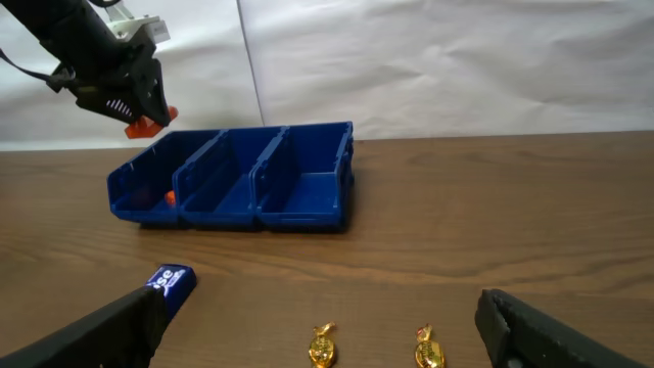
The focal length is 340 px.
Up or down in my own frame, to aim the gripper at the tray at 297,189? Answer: Down.
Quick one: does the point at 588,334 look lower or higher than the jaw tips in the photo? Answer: Lower.
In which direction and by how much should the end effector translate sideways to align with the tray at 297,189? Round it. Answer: 5 cm left.
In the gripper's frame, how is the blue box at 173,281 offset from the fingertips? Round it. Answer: 15 cm left, 16 cm down, 16 cm forward.
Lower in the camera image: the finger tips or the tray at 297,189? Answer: The finger tips.
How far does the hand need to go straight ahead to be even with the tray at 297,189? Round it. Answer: Approx. 35 cm.
